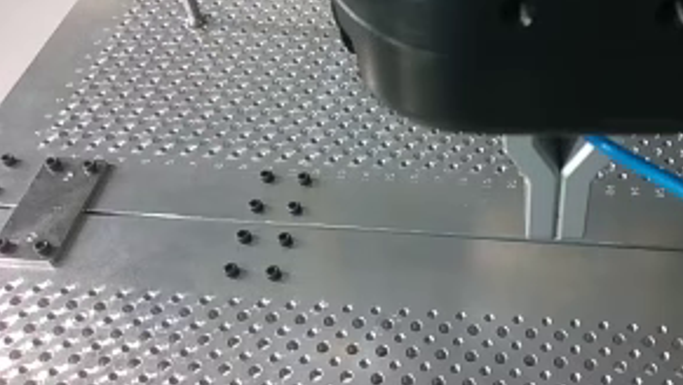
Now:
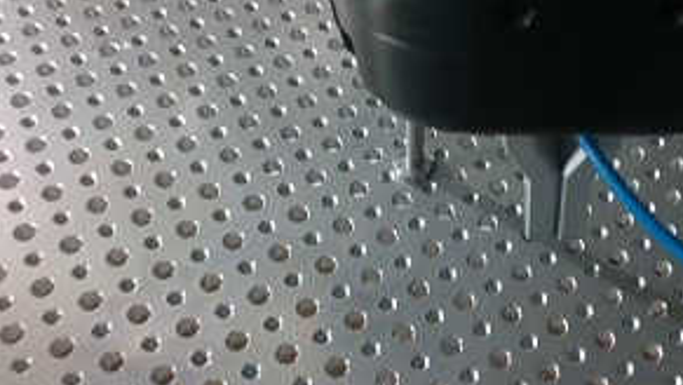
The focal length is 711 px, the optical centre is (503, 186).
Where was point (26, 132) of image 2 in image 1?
out of view
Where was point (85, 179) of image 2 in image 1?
out of view
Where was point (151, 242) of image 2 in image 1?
out of view
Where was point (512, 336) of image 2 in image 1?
out of view
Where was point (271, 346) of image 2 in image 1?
out of view
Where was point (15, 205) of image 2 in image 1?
out of view
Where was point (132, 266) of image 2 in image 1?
out of view
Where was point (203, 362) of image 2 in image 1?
out of view
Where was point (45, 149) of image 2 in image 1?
out of view
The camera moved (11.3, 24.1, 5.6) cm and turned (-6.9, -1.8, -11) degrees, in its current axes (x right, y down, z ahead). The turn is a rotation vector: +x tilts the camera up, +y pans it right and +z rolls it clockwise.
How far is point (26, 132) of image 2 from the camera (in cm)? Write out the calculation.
In image 1: out of view, so can't triangulate
Depth by eye ≈ 31.8 cm
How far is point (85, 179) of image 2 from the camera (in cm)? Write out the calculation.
In image 1: out of view, so can't triangulate
Depth by eye ≈ 31.1 cm
